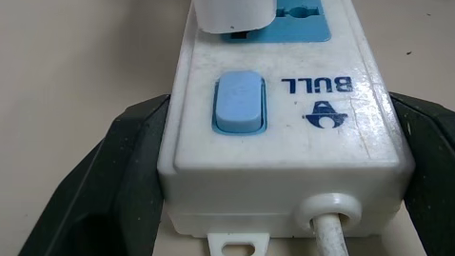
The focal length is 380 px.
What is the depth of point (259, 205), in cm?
8.9
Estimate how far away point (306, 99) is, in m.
0.094
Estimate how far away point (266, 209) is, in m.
0.091
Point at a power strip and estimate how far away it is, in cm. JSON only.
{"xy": [284, 136], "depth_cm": 8.6}
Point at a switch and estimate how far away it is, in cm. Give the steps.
Position in the image: (239, 103)
Edge pixels: (215, 102), (263, 102)
Span in pixels = 263 − 215 = 48 px
Real span ≈ 1.1 cm
Depth = focal length × real span / span in pixels = 380 × 1.1 / 48 = 8.7 cm
